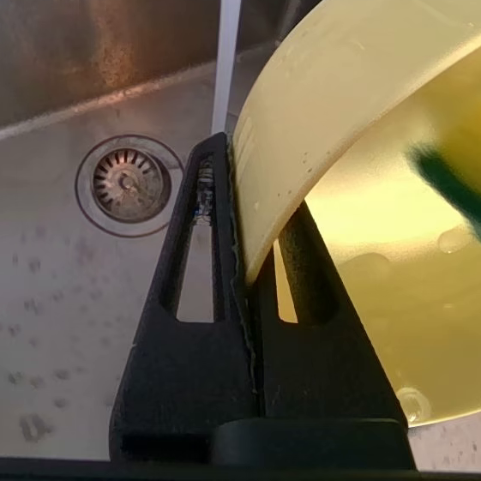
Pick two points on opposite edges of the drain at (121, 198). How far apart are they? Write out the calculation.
True size ≈ 11.3 cm
Edges: (111, 233), (141, 135)
Size in pixels = √((141 − 111)² + (233 − 135)²) = 102 px
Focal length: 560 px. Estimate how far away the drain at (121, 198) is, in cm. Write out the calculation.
Distance from the camera = focal length × true size ÷ size in pixels = 560 × 11.3 ÷ 102 = 62.0 cm
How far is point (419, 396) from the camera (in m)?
0.151
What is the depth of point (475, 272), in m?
0.170
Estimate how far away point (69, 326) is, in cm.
54.0
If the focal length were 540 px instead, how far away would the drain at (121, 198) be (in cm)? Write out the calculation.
Distance from the camera = focal length × true size ÷ size in pixels = 540 × 11.3 ÷ 102 = 59.8 cm
